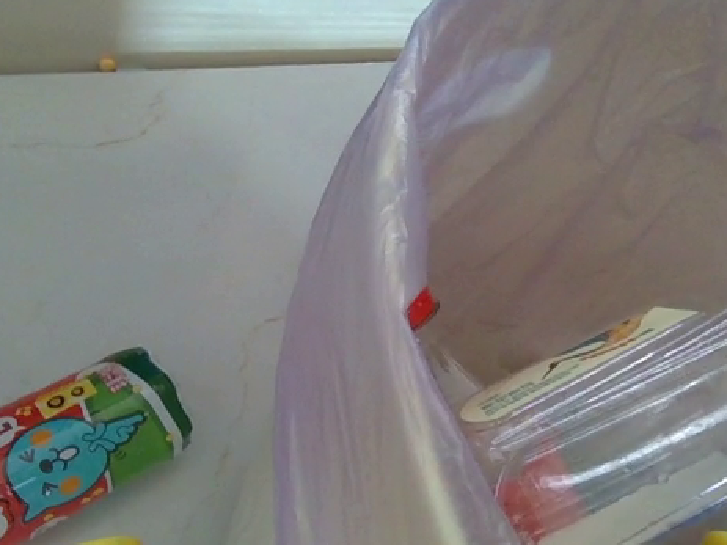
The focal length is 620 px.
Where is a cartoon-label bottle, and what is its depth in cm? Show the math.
Pixel: (13, 471)
Opposite edges: (9, 405), (62, 520)
Apparent size = sqrt((62 - 9)^2 + (520 - 405)^2) = 127 px
Actual size ≈ 5.8 cm
Depth = focal length * actual size / apparent size = 620 * 5.8 / 127 = 28.3 cm
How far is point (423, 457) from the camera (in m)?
0.073
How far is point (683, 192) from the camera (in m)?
0.256
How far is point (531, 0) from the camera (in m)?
0.159
